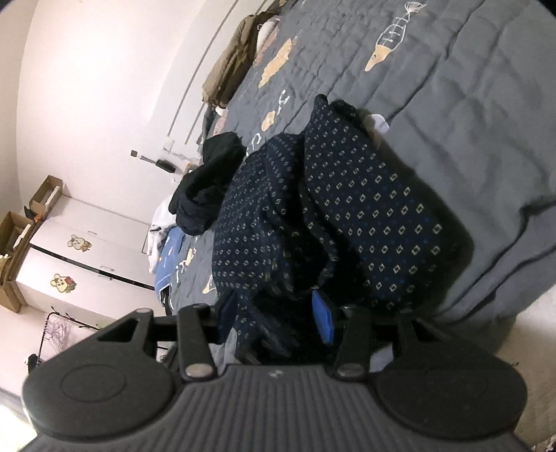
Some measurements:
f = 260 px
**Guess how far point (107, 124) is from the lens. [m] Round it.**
roughly 1.69 m

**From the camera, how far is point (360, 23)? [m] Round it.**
roughly 0.31 m

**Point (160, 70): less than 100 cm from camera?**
no

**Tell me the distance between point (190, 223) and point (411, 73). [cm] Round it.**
roughly 60 cm

